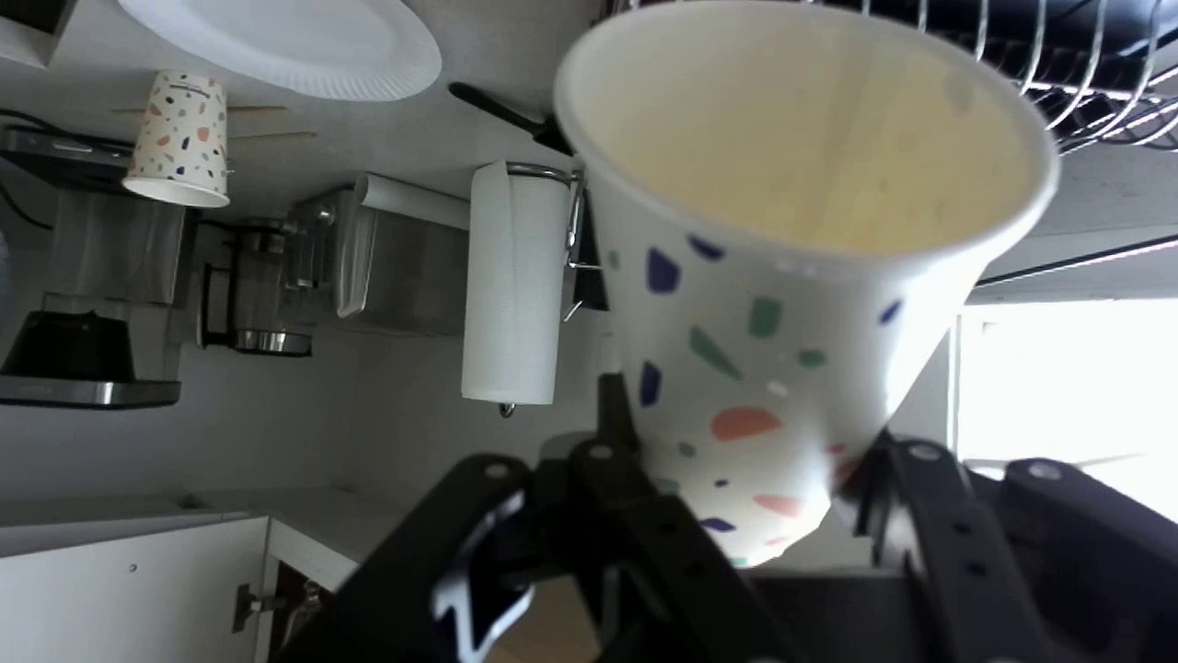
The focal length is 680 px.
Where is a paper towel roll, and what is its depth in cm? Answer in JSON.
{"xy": [517, 203], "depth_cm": 82.2}
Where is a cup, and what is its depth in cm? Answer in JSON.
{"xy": [178, 173], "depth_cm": 61.5}
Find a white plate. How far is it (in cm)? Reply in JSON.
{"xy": [341, 49], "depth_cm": 56.2}
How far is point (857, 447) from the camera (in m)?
0.123
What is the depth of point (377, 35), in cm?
53.4
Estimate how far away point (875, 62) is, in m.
0.123
